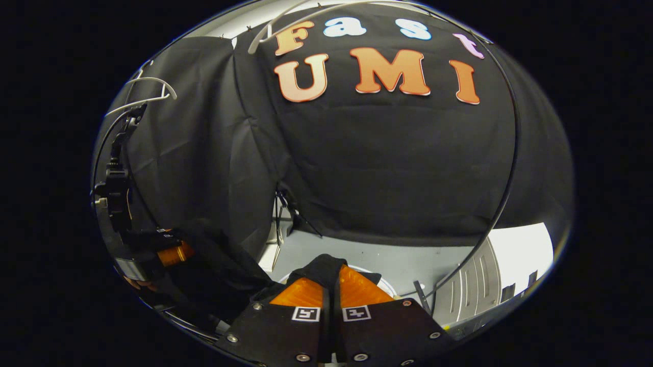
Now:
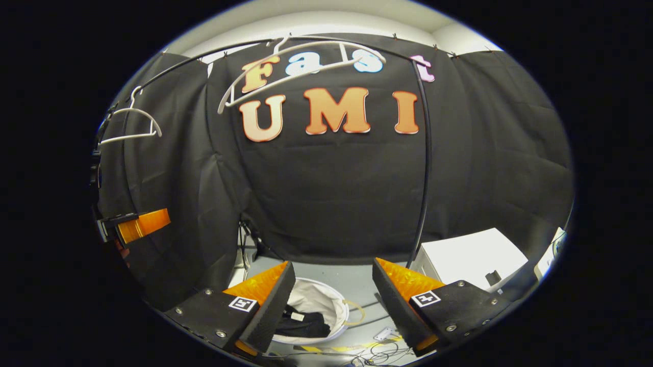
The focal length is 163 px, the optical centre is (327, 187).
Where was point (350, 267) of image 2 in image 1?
[392, 247]
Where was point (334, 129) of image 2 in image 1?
[390, 89]
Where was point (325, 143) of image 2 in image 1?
[378, 104]
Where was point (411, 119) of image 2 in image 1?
[472, 89]
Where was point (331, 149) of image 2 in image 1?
[385, 111]
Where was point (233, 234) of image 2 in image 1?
[268, 206]
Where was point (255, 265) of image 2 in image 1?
[290, 240]
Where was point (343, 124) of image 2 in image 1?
[399, 84]
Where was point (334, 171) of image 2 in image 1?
[390, 136]
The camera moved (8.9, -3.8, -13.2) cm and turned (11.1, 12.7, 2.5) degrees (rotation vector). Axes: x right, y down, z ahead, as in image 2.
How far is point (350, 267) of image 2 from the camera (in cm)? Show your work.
Same point in image 1: (392, 247)
Lens distortion: too large to triangulate
Depth ≈ 115.7 cm
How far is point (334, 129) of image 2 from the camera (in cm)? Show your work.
Same point in image 1: (390, 89)
Lens distortion: too large to triangulate
Depth ≈ 90.3 cm
